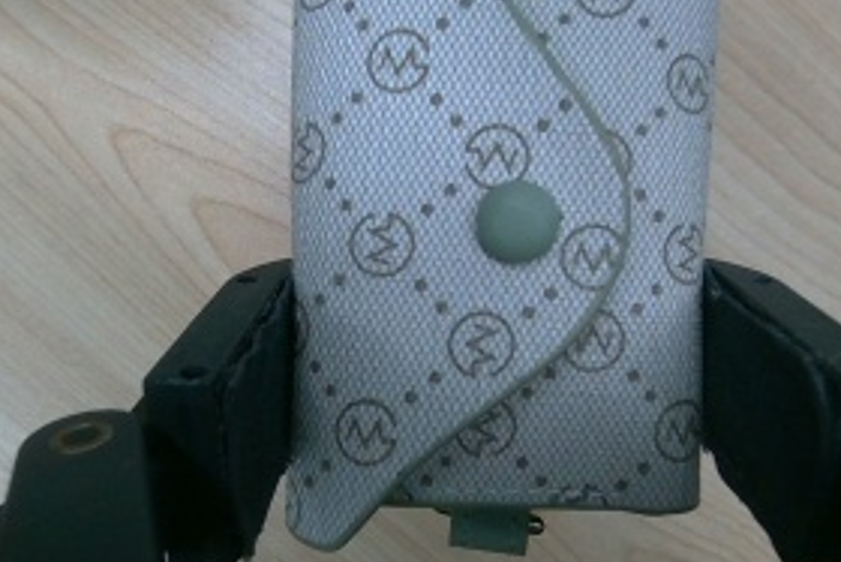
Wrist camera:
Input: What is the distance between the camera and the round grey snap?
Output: 8.2 cm.
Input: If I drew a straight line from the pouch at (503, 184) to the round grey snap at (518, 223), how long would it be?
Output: 0.5 cm.
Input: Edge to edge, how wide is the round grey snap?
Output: 1.1 cm.
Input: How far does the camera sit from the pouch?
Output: 8.4 cm.
